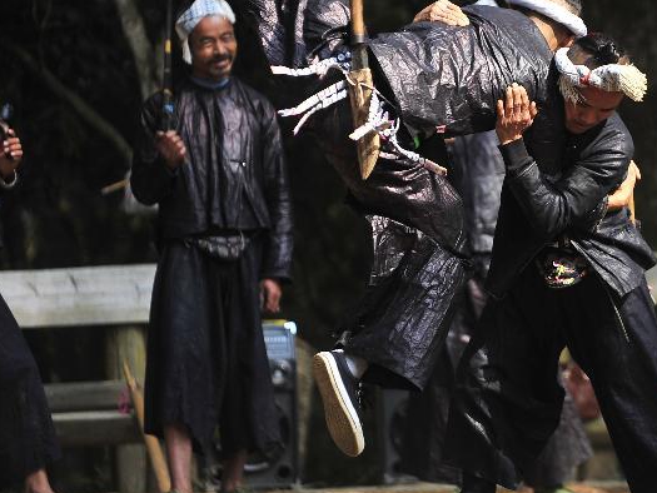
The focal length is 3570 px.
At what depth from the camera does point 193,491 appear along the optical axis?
55.4ft

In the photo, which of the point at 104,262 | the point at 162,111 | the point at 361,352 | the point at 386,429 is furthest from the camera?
the point at 104,262

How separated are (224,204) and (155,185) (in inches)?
15.0

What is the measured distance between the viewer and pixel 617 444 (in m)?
11.7

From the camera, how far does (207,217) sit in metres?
15.3

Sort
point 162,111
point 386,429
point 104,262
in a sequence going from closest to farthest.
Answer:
1. point 162,111
2. point 386,429
3. point 104,262

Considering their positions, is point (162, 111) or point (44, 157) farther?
point (44, 157)

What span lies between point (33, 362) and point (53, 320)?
2250mm

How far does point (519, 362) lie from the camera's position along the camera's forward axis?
1194 centimetres

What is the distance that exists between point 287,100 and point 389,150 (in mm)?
8919

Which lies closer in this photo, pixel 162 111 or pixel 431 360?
pixel 431 360

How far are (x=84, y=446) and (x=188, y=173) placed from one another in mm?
2459

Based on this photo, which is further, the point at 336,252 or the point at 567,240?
the point at 336,252

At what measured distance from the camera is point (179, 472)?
1515 cm

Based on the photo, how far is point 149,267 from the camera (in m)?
17.6

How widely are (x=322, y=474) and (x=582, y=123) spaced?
10.2 m

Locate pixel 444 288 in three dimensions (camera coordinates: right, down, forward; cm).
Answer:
(38, 14, 1160)

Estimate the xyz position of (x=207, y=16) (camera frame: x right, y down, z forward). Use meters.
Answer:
(-0.52, -0.98, 15.31)

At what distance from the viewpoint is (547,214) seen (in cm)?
1088

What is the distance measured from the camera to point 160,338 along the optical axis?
15.2 m

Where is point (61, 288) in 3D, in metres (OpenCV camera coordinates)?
(-1.28, 0.20, 17.26)

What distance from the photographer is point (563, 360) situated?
18041 mm

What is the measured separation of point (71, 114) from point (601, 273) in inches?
357
